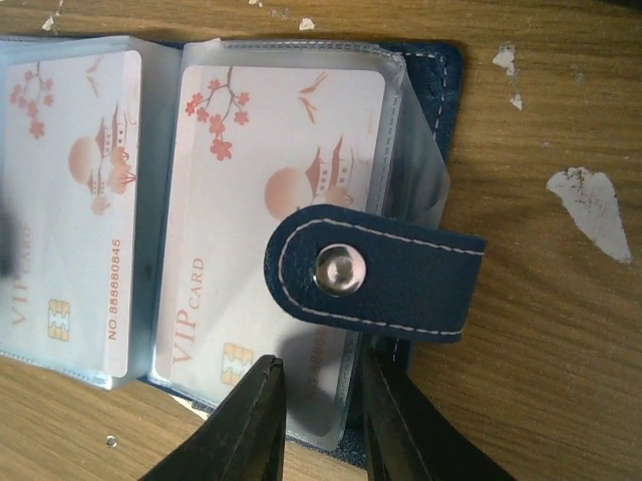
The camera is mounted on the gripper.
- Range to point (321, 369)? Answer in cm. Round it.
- Its depth is about 9 centimetres.
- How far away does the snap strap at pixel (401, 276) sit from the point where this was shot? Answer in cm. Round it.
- Its depth is about 7 centimetres.
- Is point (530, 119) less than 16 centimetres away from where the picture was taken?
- Yep.
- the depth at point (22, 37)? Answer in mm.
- 136 millimetres or so.
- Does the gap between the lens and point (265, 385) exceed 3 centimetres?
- Yep.
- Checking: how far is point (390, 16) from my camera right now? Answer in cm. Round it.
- Around 9 centimetres.
